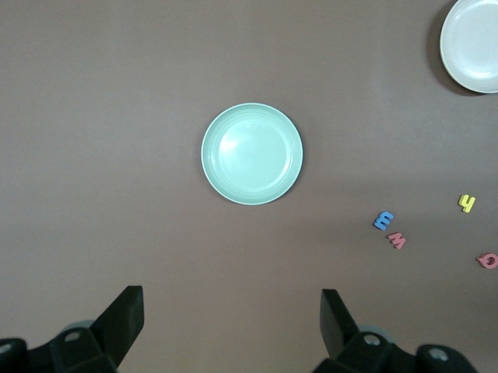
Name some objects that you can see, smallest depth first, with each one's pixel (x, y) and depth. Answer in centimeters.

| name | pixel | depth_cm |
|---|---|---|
| white plate | [469, 34] | 57.4 |
| mint green plate | [252, 153] | 61.1 |
| yellow letter | [467, 203] | 61.6 |
| blue letter | [384, 218] | 62.3 |
| pink letter | [397, 239] | 62.9 |

